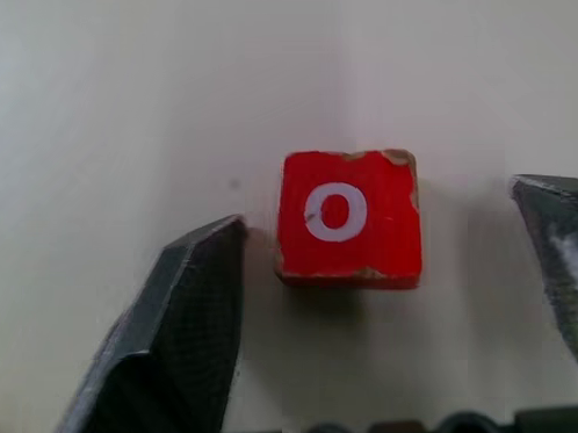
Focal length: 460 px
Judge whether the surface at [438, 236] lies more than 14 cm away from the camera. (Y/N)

N

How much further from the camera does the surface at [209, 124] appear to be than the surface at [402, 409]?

2.8 cm

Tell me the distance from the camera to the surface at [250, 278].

10.9 cm

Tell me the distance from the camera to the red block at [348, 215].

9.7 cm

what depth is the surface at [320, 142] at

11.8 cm

